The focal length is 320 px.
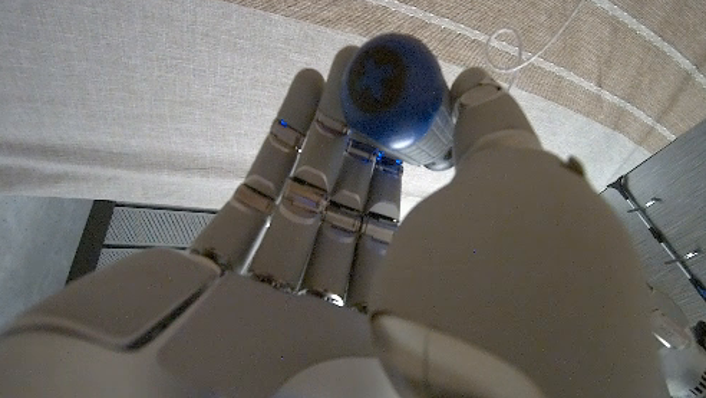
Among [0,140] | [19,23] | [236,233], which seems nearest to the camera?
[236,233]

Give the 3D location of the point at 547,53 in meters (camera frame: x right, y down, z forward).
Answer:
(0.342, -0.234, 0.579)

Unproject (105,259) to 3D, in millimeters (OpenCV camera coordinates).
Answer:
(-939, 212, 1179)

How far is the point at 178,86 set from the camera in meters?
0.51

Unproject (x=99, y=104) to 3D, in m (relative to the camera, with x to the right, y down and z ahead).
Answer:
(-0.402, -0.138, 0.505)

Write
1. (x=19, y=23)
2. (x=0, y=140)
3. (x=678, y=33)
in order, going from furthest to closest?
(x=678, y=33), (x=0, y=140), (x=19, y=23)

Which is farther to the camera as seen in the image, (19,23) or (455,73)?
(455,73)

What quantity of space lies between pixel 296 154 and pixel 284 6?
0.41 m

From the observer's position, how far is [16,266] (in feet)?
2.79

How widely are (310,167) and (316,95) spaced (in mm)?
28

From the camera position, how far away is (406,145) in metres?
0.10

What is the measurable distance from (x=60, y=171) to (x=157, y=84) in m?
0.28

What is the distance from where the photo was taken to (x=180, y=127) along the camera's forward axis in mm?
559

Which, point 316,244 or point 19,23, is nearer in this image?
point 316,244

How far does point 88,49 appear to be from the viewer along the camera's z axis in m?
0.45

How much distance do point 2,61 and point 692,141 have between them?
8.576ft

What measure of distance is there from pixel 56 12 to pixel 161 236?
42.34 inches

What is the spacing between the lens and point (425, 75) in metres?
0.10

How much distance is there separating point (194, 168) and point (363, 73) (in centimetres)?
61.7

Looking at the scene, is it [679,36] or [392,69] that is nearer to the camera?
[392,69]

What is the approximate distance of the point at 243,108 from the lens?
0.55 meters

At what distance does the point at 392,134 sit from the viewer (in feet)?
0.34

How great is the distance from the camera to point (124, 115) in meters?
0.53
